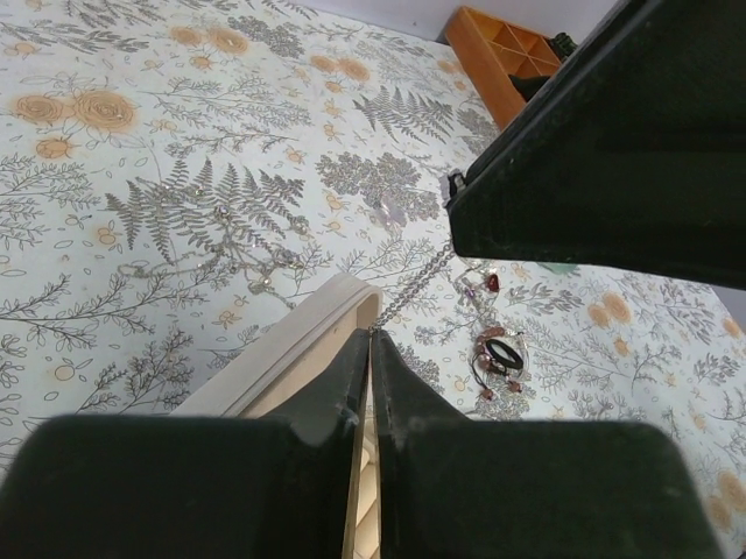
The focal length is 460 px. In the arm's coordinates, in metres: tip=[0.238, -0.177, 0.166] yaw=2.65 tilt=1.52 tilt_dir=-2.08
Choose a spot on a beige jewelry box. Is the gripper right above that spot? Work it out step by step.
Beige jewelry box: at (301, 344)
Spot straight below the gripper: (364, 342)
Error right in the picture: about -0.011 m
Error up in the picture: about 0.016 m
Picture right, in the arm's axes = (cos(yaw), sin(yaw)) = (cos(2.65), sin(2.65)) = (-0.882, 0.472)
Picture up, in the arm's axes = (-sin(yaw), cos(yaw)) = (-0.472, -0.882)
Move = error right * picture right + error up * picture up = -0.011 * (-0.882, 0.472) + 0.016 * (-0.472, -0.882) = (0.002, -0.019) m
Target = tip + move = (0.238, -0.177) + (0.002, -0.019) = (0.240, -0.196) m
Length of the move = sqrt(0.002^2 + (-0.019)^2) = 0.019 m
Lined up (within 0.02 m)? 0.019 < 0.02, so yes
